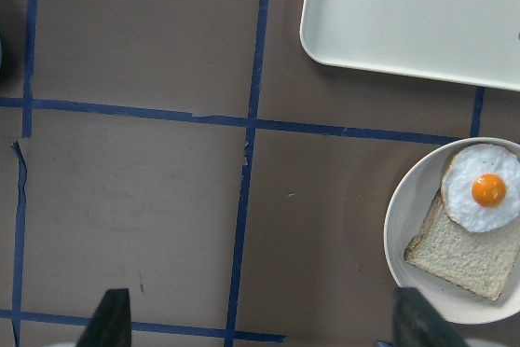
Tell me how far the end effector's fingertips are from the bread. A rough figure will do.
The fingertips are 398 mm from the bread.
